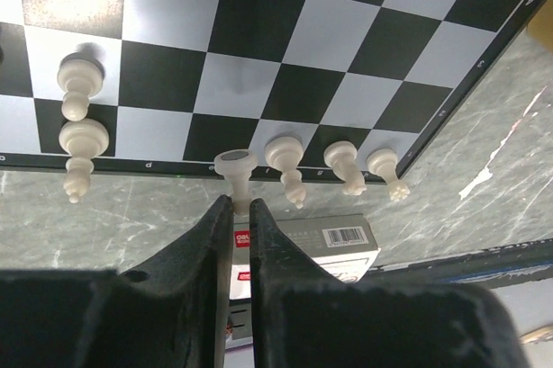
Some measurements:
Operator: What is the current distance between the fingertips and the board seen at 324,40? Tell me briefly.
Robot: The gap is 7.2 cm.
